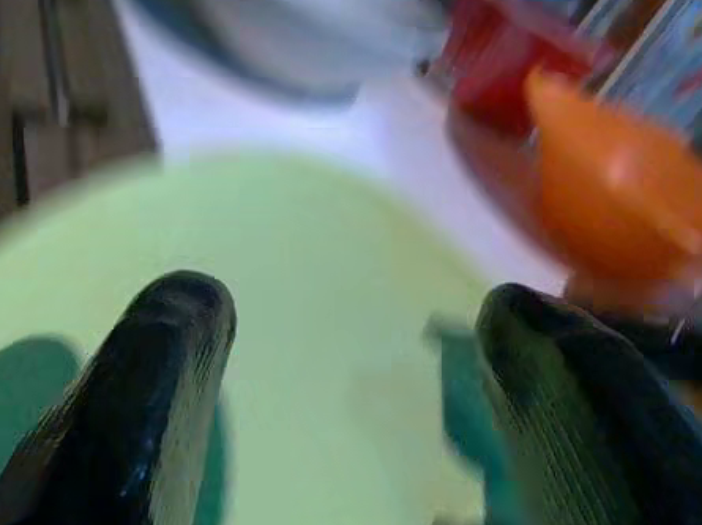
range to the surface at (220, 74): 331mm
the surface at (156, 71) z-depth: 306mm
distance camera to the surface at (634, 38): 528mm
measured depth of the surface at (0, 339): 137mm
the surface at (191, 57) distance to camera: 330mm
depth of the surface at (652, 115): 582mm
the surface at (552, 248) observed depth: 386mm
measured distance the surface at (156, 71) to the surface at (220, 74): 37mm
